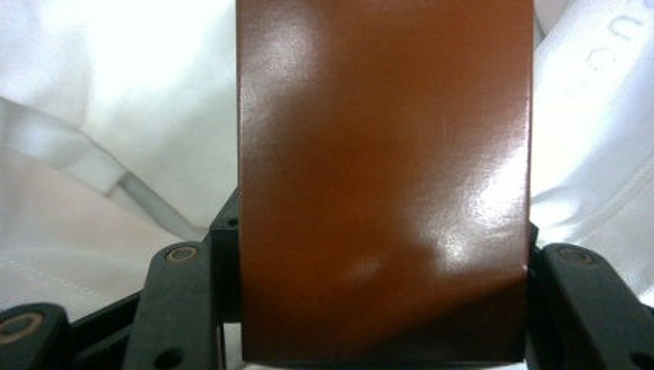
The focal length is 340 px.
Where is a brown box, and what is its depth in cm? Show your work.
Pixel: (384, 178)
Edge pixels: (239, 181), (528, 181)
Size in the image = 528 - 239 = 289 px
Physical size ~ 6.0 cm
Depth = focal length * physical size / size in the image = 340 * 6.0 / 289 = 7.1 cm
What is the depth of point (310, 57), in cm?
6.9
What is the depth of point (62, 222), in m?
0.127
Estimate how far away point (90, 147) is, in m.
0.157
